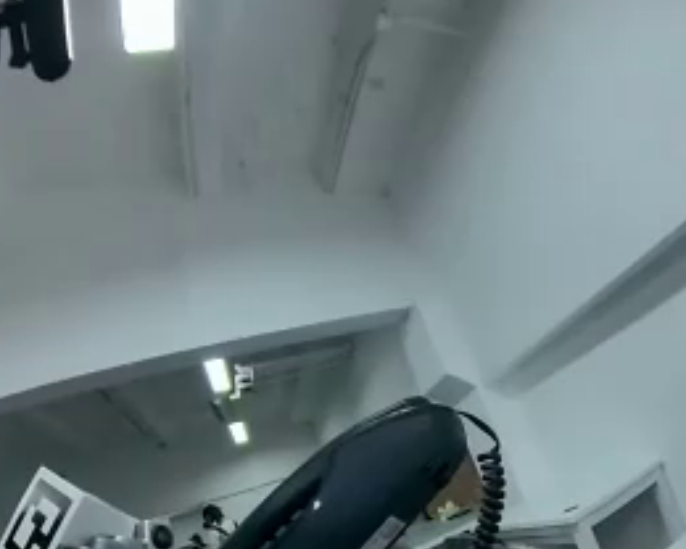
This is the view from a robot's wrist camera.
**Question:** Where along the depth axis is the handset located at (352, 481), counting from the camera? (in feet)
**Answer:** 0.6 feet.

